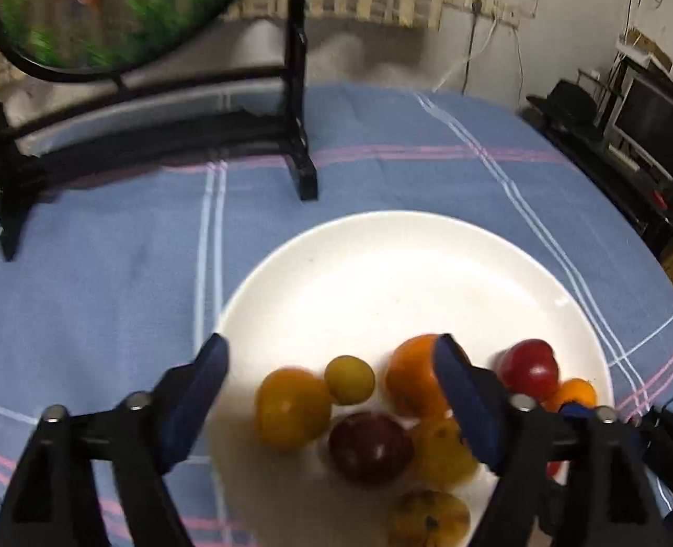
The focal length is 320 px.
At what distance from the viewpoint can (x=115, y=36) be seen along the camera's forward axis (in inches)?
6.69

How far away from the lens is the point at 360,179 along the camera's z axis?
30.3cm

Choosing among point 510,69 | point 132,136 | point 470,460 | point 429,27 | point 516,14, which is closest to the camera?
point 470,460

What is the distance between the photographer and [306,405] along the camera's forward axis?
13.6cm

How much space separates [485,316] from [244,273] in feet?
0.57

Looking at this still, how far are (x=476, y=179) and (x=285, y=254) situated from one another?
0.23m

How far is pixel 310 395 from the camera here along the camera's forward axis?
138 millimetres

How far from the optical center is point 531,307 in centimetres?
21.1

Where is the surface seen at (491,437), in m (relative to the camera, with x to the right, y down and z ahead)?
(0.040, 0.042, 0.068)

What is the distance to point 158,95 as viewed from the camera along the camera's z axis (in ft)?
0.74

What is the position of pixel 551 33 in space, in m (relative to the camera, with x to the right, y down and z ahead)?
(0.839, -0.893, 0.753)

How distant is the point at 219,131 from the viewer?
277mm

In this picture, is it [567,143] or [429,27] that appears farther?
[567,143]

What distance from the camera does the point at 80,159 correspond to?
23.7cm

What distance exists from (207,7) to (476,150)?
0.34 m

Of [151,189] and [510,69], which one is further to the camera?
[510,69]

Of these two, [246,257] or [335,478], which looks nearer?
[335,478]

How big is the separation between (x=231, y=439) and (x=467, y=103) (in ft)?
1.85

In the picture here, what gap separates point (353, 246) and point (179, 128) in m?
0.21

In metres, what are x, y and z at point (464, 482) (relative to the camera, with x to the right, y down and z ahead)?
(0.061, 0.101, 0.122)

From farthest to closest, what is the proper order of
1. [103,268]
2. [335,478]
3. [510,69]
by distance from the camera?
1. [510,69]
2. [103,268]
3. [335,478]

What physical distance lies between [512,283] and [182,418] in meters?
0.23

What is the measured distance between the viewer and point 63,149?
0.739 ft
